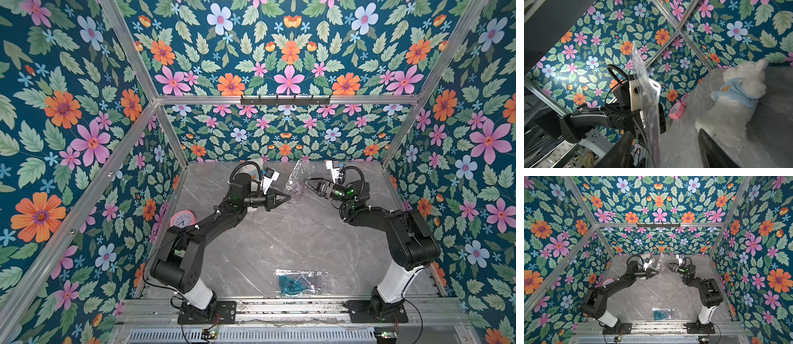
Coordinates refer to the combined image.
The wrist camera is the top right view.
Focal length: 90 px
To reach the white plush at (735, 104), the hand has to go right.
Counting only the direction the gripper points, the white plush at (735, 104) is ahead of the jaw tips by 6.2in.
